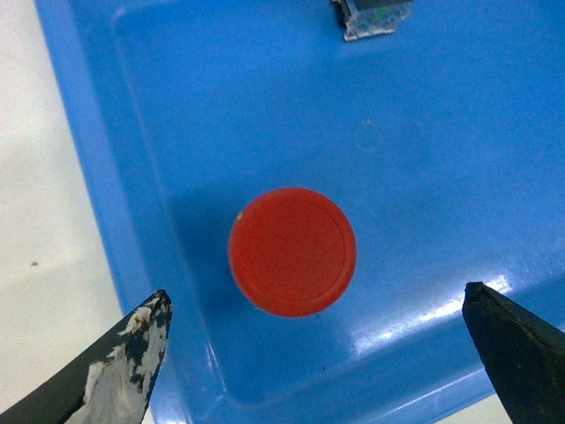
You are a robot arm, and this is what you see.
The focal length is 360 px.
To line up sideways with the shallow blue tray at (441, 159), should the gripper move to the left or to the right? right
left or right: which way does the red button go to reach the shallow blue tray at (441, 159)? right
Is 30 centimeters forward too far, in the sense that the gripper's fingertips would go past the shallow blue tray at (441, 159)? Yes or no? yes
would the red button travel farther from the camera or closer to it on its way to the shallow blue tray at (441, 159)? farther
